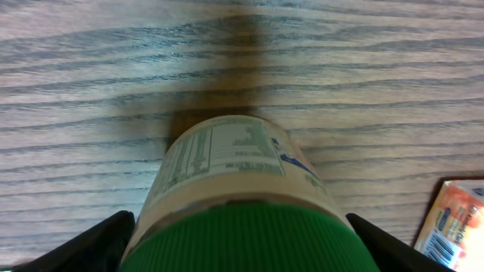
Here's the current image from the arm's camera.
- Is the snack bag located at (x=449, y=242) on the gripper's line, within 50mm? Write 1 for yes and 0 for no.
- 0
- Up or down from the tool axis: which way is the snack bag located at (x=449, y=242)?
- down
